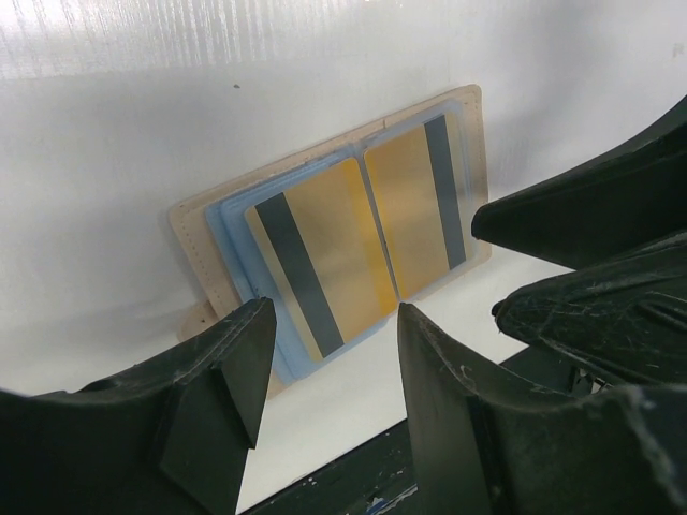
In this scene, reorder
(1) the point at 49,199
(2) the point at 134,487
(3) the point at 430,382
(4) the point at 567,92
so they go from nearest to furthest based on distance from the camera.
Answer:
1. (2) the point at 134,487
2. (3) the point at 430,382
3. (1) the point at 49,199
4. (4) the point at 567,92

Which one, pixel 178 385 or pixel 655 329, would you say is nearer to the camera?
pixel 178 385

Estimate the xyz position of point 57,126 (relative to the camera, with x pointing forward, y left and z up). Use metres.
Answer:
(0.128, 0.089, 0.042)

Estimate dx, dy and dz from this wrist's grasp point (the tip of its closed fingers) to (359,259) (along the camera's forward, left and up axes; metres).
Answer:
(0.050, -0.010, 0.017)

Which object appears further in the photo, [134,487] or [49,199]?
[49,199]

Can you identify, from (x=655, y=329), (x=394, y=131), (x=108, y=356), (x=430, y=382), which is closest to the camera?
(x=430, y=382)

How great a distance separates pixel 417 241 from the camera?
8.53 inches

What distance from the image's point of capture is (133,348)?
0.532 ft

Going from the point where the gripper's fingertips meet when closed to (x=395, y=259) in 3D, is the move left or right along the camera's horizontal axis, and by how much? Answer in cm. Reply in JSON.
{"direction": "right", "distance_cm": 2.8}

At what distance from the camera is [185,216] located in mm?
154

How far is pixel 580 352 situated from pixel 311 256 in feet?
0.36

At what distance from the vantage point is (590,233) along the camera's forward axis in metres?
0.17

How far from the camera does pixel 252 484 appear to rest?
8.70 inches

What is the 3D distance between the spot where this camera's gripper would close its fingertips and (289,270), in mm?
40

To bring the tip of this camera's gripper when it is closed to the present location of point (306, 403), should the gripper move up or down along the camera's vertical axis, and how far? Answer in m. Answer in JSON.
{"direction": "down", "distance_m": 0.059}

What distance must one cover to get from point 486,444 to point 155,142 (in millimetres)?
139

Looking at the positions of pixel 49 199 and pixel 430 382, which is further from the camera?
pixel 49 199

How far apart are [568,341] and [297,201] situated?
4.33 inches

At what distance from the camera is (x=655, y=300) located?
0.11 metres

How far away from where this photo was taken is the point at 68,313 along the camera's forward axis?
5.75 inches

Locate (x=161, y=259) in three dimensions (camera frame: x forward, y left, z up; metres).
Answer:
(0.157, 0.070, 0.001)

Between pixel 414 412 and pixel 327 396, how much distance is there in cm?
13.3

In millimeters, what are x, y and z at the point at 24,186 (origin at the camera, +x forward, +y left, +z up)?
(128, 100, 23)

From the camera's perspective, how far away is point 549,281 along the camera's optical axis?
115mm

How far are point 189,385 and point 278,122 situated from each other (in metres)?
0.12

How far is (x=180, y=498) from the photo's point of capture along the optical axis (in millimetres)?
73

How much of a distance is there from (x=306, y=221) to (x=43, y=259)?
9.4 centimetres
